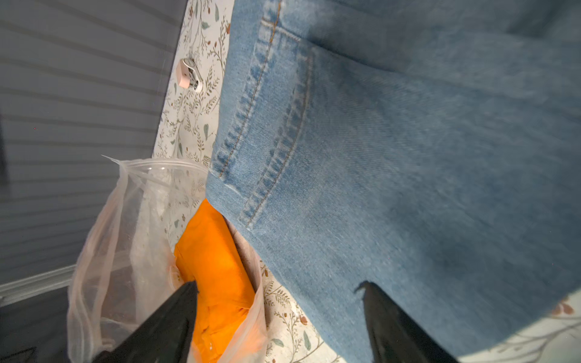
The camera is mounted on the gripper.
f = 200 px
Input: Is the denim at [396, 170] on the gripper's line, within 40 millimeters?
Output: no
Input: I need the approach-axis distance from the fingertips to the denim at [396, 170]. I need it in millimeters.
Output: 44
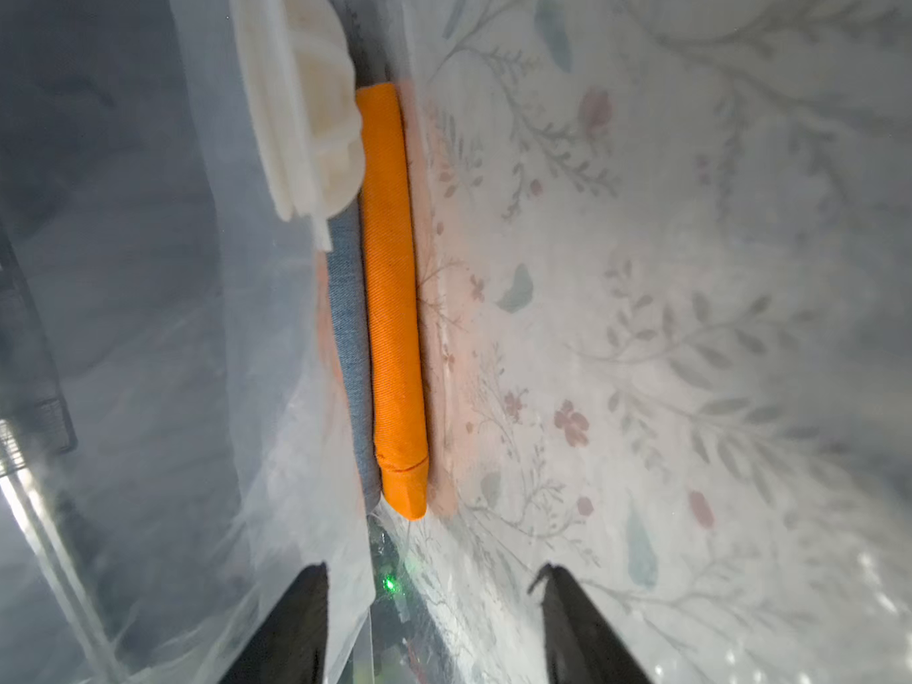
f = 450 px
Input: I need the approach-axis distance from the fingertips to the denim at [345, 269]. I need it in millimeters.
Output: 154
